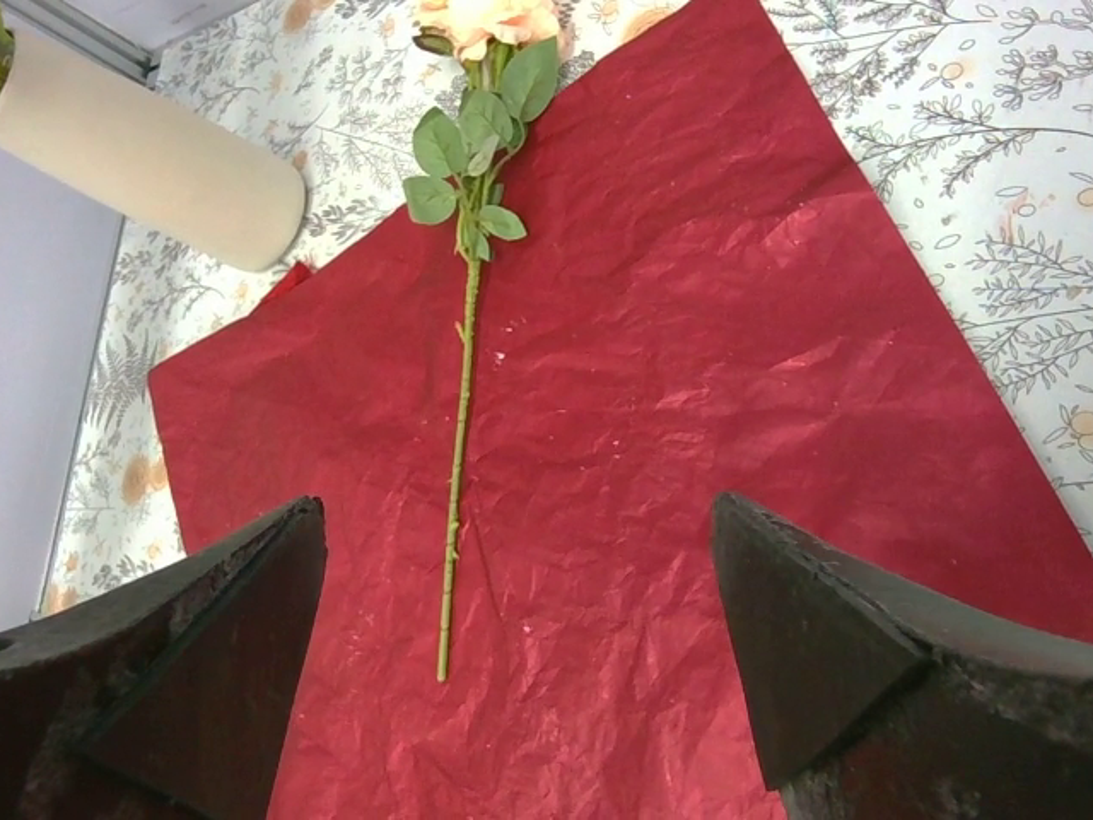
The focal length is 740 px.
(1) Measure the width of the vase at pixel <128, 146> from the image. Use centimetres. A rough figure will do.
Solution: 9 cm.
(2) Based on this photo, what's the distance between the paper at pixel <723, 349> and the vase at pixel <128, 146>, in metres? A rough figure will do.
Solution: 0.41 m.
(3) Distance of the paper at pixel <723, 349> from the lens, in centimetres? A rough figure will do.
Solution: 38 cm.
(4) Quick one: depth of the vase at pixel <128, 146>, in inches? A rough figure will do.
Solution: 19 in.
